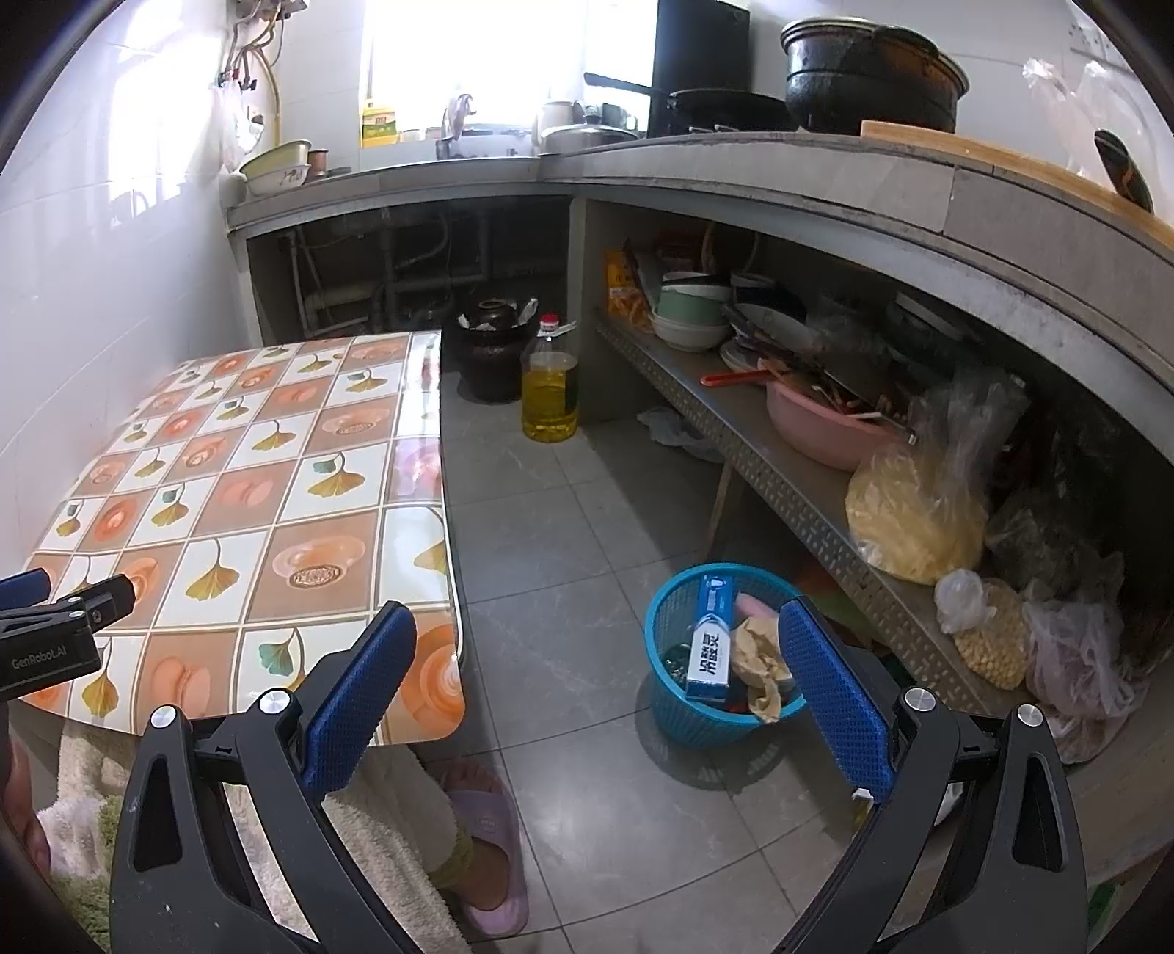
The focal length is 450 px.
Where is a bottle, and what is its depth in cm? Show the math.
Position in the image: (548, 359)
Edges: (522, 378), (577, 378)
Size in pixels = 577 − 522 = 55 px
True size ≈ 14.9 cm
Depth = focal length × true size / size in pixels = 450 × 14.9 / 55 = 121.9 cm
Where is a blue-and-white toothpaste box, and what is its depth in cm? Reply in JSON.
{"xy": [706, 680], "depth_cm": 44.2}
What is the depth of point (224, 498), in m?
0.298
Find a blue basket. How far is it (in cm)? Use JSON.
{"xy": [706, 723], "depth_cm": 46.3}
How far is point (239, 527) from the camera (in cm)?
27.3
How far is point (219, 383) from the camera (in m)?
0.488
